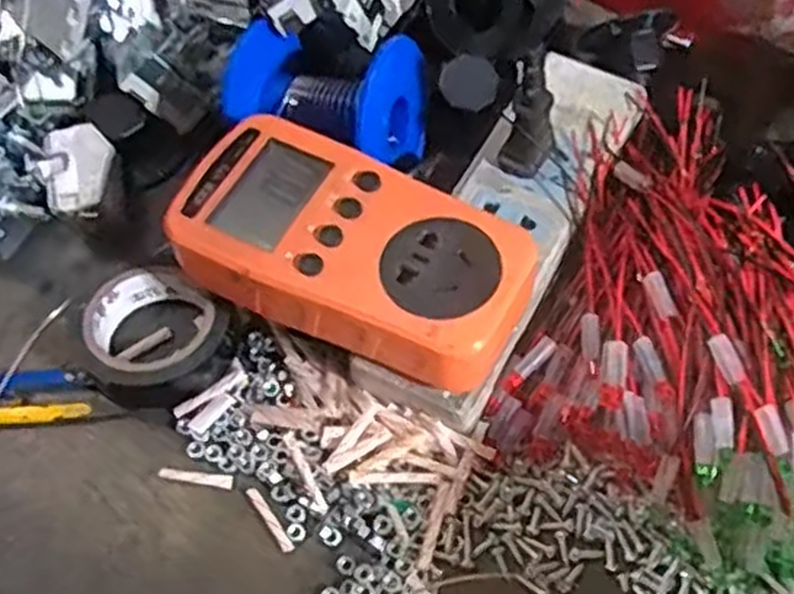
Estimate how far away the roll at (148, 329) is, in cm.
33.4
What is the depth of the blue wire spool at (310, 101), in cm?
34.4
